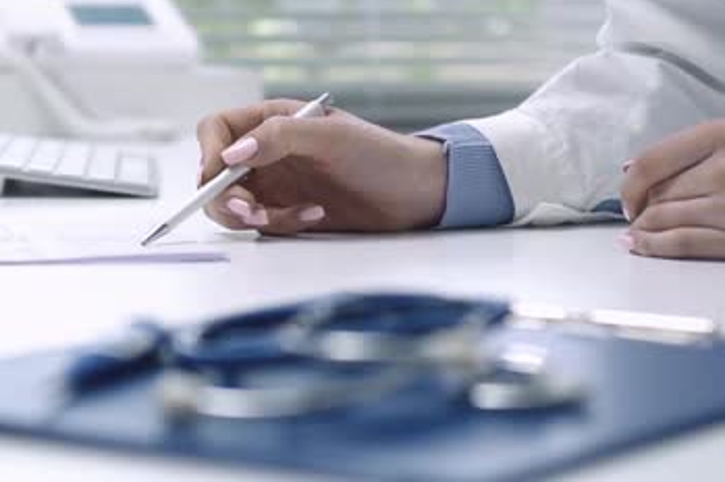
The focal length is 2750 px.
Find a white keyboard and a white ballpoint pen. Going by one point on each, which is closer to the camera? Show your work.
White keyboard: pixel (57, 167), depth ≈ 182.1 cm
White ballpoint pen: pixel (225, 179), depth ≈ 150.1 cm
Comparison: 150.1 < 182.1
Answer: white ballpoint pen
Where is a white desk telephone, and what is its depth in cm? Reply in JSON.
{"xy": [71, 30], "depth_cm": 247.4}
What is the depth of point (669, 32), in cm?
162.4
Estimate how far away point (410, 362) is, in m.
1.014
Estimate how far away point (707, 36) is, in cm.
162.7
